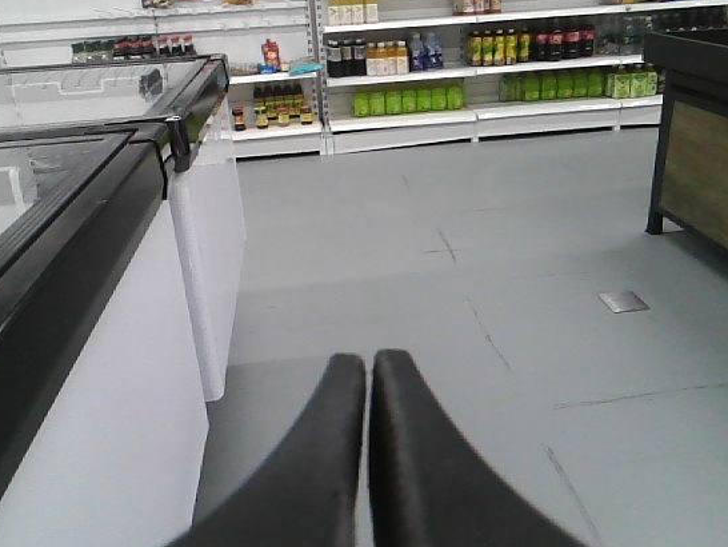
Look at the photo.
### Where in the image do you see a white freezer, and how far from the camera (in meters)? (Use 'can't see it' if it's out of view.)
x=107, y=407, 0.62 m

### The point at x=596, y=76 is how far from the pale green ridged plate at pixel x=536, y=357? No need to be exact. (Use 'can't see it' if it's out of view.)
can't see it

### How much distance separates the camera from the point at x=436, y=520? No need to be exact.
It's roughly 0.07 m from the lens.

